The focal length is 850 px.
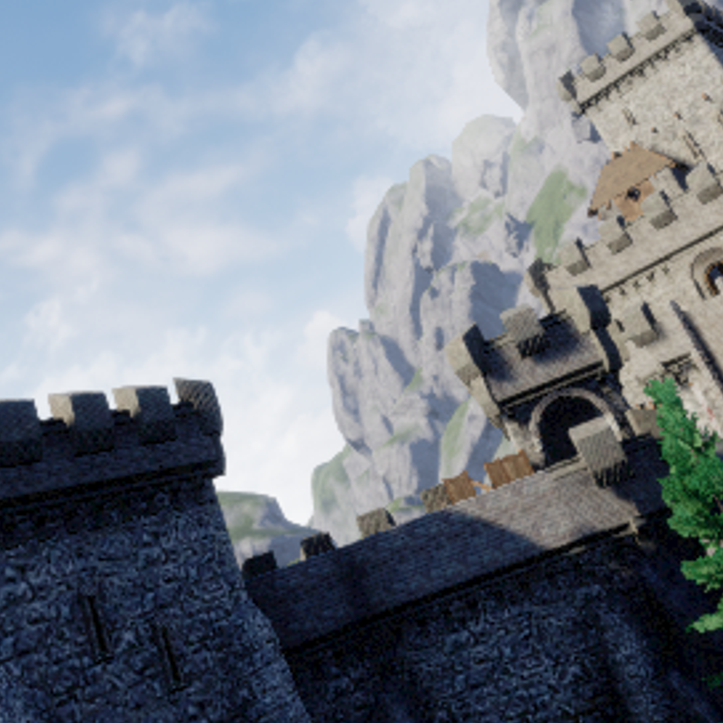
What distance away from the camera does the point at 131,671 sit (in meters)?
25.6

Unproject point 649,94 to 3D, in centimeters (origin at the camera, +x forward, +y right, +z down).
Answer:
(6516, 2152, -2074)

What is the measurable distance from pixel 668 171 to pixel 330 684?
4562cm

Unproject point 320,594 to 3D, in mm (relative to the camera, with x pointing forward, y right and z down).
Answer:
(33451, -1817, 8166)

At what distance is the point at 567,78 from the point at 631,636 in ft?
160

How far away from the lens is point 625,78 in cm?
6571

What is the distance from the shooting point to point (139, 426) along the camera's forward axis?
92.1 ft

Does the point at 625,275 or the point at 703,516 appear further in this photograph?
the point at 625,275

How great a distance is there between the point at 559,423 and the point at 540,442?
448 centimetres

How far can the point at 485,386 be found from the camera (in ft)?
127

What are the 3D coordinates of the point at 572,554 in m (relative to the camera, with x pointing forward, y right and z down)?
(33.28, 7.18, 6.40)

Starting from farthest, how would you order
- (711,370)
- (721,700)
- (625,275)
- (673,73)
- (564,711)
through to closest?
(673,73)
(625,275)
(711,370)
(564,711)
(721,700)

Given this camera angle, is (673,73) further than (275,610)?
Yes

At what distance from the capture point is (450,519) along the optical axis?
34112 millimetres

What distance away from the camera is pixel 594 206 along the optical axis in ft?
218

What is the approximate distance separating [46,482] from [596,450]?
63.0 ft

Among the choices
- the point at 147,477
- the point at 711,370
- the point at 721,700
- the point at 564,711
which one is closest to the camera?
the point at 147,477

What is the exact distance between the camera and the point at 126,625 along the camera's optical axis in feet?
85.3

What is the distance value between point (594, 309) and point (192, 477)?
18.8 metres

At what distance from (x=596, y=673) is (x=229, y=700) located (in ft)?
43.0

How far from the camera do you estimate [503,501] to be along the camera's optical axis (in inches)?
1333

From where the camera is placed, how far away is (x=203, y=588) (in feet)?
93.4
